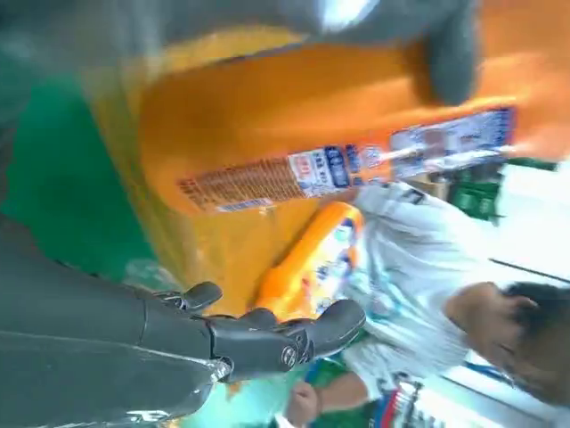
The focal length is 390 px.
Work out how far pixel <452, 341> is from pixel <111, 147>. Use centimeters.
Around 86.9 centimeters, point to point.

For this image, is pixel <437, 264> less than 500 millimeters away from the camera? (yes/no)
No

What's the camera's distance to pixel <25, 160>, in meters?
0.253 meters or so.

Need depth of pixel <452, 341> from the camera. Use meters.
The depth is 0.903 meters.

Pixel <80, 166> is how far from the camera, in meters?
Looks like 0.291 meters.

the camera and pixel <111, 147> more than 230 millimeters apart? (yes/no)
Yes

